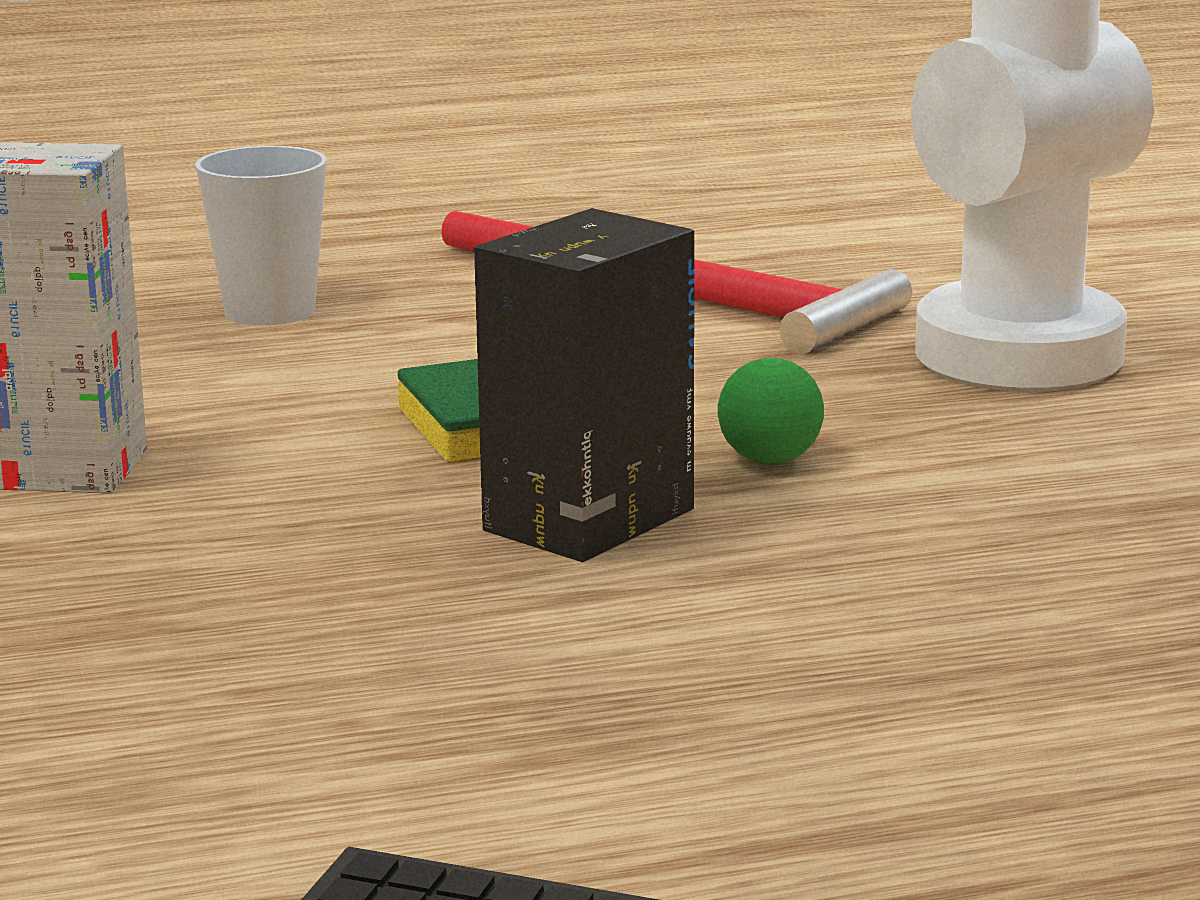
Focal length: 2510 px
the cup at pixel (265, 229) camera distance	1.5 meters
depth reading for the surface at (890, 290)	1.6 meters
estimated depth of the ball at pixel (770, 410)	1.3 meters
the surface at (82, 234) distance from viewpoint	1.3 meters
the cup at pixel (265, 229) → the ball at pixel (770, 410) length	0.4 meters
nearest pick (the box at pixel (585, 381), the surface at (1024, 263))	the box at pixel (585, 381)
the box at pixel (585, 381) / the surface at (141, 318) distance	0.5 meters
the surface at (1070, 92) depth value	1.4 meters
